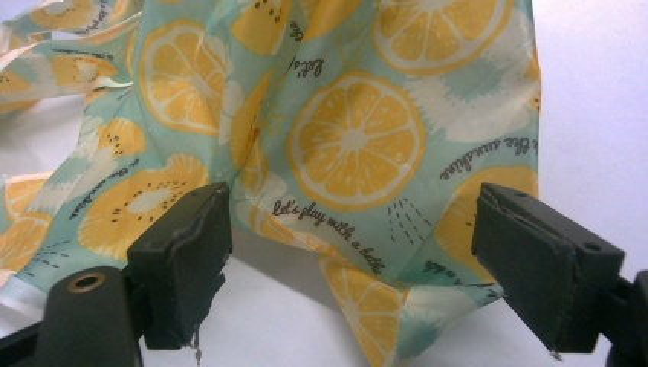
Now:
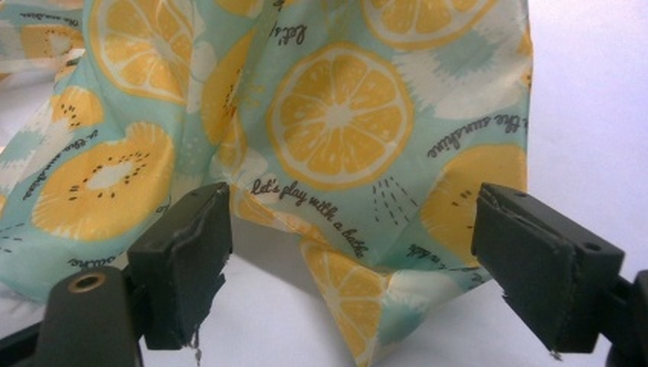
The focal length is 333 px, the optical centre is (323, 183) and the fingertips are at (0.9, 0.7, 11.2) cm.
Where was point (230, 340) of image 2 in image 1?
[250, 353]
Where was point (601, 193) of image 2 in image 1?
[620, 207]
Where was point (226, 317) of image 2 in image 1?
[246, 330]
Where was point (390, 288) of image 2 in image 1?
[407, 303]
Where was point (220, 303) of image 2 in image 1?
[240, 317]
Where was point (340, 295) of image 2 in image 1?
[358, 310]
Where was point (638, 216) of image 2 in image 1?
out of view
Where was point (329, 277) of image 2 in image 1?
[348, 292]
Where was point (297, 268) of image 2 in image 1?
[318, 284]
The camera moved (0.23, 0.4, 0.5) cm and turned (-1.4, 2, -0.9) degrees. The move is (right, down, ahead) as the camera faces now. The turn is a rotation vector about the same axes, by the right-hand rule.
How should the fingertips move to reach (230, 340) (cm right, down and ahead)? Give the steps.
Match in image 1: (250, 353)
Lens distortion: small
Corrected for the turn = (250, 353) rotated by (1.4, -2, 0.9) degrees = (236, 343)
Disparity in x = 236 - 230 = 6 px, too small to triangulate
Depth by eye ≈ 14.0 cm
Right of the camera = (x - centre x) × depth / focal length = (230 - 323) × 14.0 / 333 = -3.9 cm
Down from the camera = (y - centre y) × depth / focal length = (340 - 183) × 14.0 / 333 = 6.6 cm
From the fingertips = (right, down, depth) - fingertips = (-3.9, 6.6, 14.0) - (0.9, 0.7, 11.2) = (-4.8, 5.9, 2.8) cm
Would the fingertips close on that exact spot? no
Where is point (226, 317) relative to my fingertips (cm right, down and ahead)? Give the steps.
Match in image 1: (246, 330)
Lens distortion: small
Corrected for the turn = (246, 330) rotated by (1.4, -2, 0.9) degrees = (232, 320)
Disparity in x = 232 - 226 = 6 px, too small to triangulate
Depth by eye ≈ 14.6 cm
Right of the camera = (x - centre x) × depth / focal length = (226 - 323) × 14.6 / 333 = -4.3 cm
Down from the camera = (y - centre y) × depth / focal length = (317 - 183) × 14.6 / 333 = 5.9 cm
From the fingertips = (right, down, depth) - fingertips = (-4.3, 5.9, 14.6) - (0.9, 0.7, 11.2) = (-5.2, 5.2, 3.4) cm
Would the fingertips close on that exact spot? no
